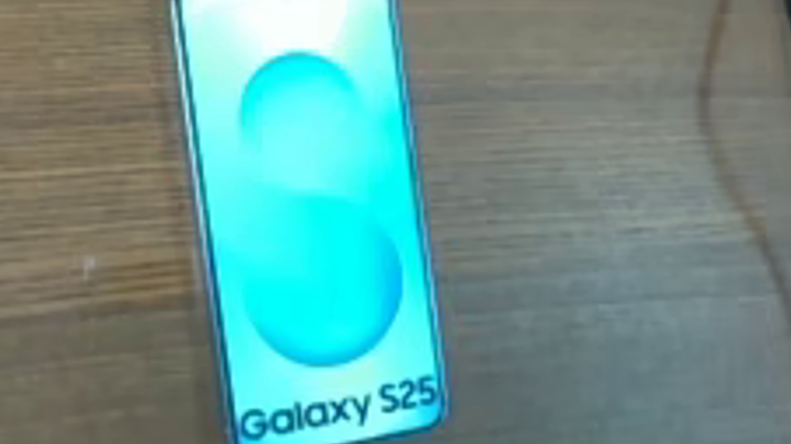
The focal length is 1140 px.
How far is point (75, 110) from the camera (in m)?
0.33
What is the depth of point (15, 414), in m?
0.32
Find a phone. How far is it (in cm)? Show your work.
Position in the image: (288, 43)
Edge pixels: (201, 221), (416, 193)
Size in pixels = sqrt((416 - 201)^2 + (221 - 193)^2) = 217 px
Real size: about 6.9 cm
Distance = focal length * real size / size in pixels = 1140 * 6.9 / 217 = 36.2 cm
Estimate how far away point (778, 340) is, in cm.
40.8
